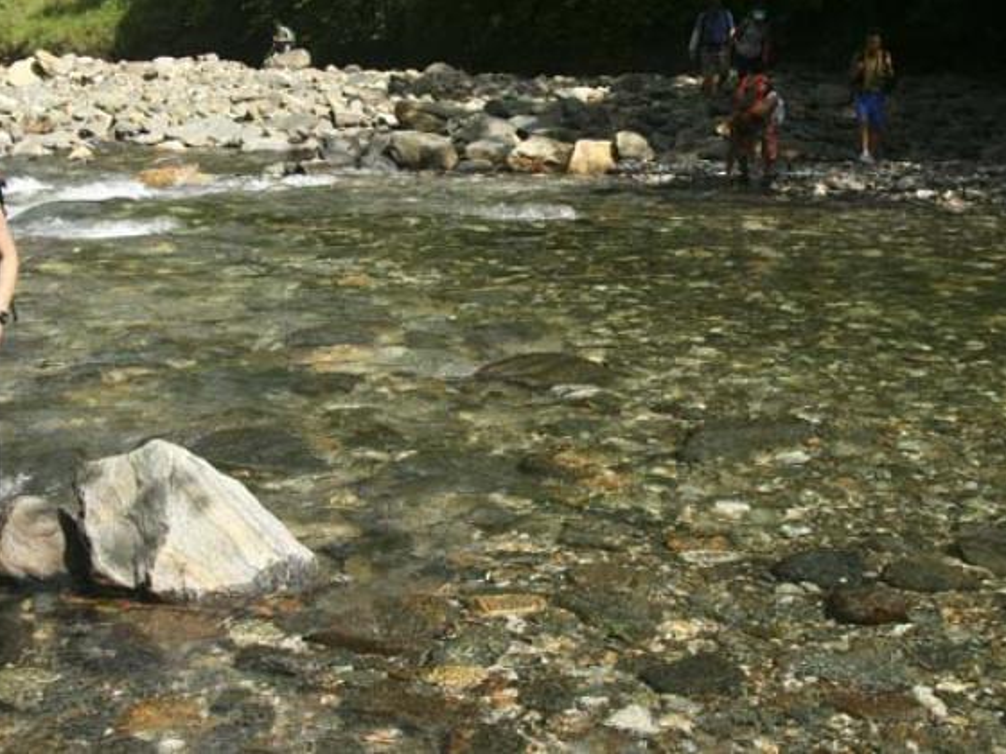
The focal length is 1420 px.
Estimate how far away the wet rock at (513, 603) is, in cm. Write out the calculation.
Endpoints: (469, 605), (547, 604)
Real size: about 26.5 cm
Size in the image = sqrt((547 - 469)^2 + (605 - 604)^2) = 78 px
Depth = focal length * real size / size in the image = 1420 * 26.5 / 78 = 482.4 cm
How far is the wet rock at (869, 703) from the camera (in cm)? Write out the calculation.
Endpoints: (830, 705), (921, 705)
Real size: about 26.4 cm
Size in the image = 921 - 830 = 91 px
Depth = focal length * real size / size in the image = 1420 * 26.4 / 91 = 412.0 cm
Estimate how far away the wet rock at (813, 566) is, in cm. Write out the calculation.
Endpoints: (770, 569), (867, 569)
Real size: about 35.0 cm
Size in the image = 867 - 770 = 97 px
Depth = focal length * real size / size in the image = 1420 * 35.0 / 97 = 512.4 cm
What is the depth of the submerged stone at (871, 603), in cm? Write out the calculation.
Endpoints: (823, 605), (909, 605)
Real size: about 28.9 cm
Size in the image = 909 - 823 = 86 px
Depth = focal length * real size / size in the image = 1420 * 28.9 / 86 = 477.2 cm
